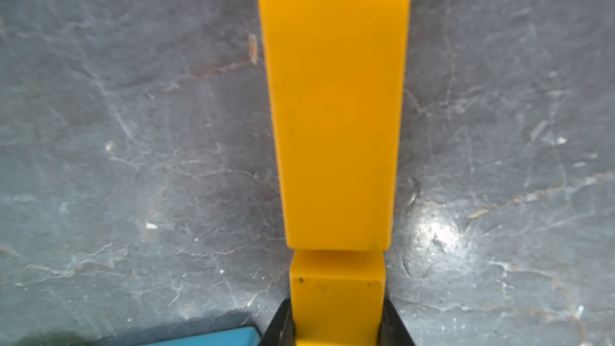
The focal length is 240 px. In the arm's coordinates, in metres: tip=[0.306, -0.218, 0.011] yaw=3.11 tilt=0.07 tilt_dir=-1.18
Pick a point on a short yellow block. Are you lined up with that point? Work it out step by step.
Short yellow block: at (336, 289)
Going straight down, the gripper lands at: (335, 314)
Offset right in the image ≈ 0.000 m
Offset up in the image ≈ 0.024 m
Image right, in the arm's axes = (cos(yaw), sin(yaw)) = (cos(3.11), sin(3.11)) = (-1.000, 0.032)
Image up, in the arm's axes = (-sin(yaw), cos(yaw)) = (-0.032, -1.000)
Move = offset right × image right + offset up × image up = 0.000 × (-1.000, 0.032) + 0.024 × (-0.032, -1.000) = (-0.001, -0.024) m
Target = tip + move = (0.306, -0.218) + (-0.001, -0.024) = (0.305, -0.242) m
Distance to move = √((-0.001)² + (-0.024)²) = 0.024 m
Lined up (within 0.02 m)? 0.024 ≥ 0.02, so no
